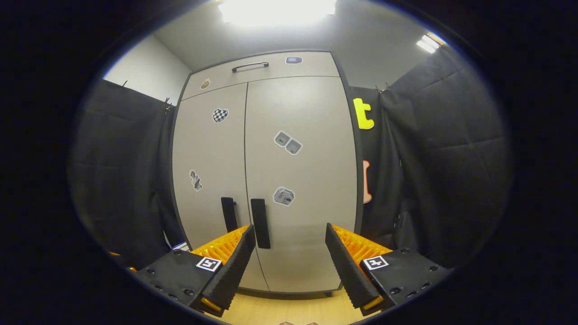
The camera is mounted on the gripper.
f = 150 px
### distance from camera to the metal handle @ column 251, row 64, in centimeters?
33.4 cm.

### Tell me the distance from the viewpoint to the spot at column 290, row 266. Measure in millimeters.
305 mm.

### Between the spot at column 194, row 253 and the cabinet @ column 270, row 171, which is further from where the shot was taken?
The cabinet @ column 270, row 171.

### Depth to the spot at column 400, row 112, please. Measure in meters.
0.696 m.

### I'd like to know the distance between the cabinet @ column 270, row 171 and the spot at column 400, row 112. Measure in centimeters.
95.7 cm.

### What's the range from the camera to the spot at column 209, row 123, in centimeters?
33.7 cm.

